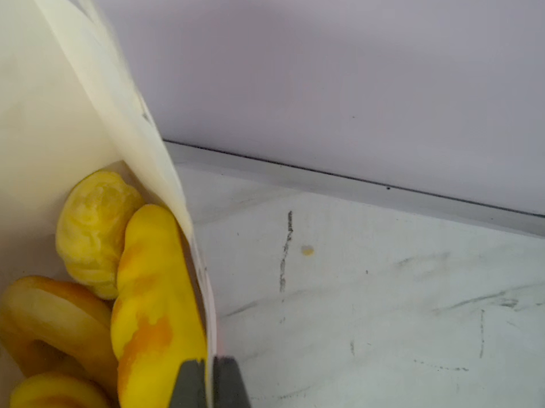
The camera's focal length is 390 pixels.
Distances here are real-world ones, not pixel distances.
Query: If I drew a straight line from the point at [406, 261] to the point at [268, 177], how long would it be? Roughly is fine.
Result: Around 142 mm.
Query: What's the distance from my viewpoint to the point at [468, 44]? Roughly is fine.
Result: Around 239 mm.
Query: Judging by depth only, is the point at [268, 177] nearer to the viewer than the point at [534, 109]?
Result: No.
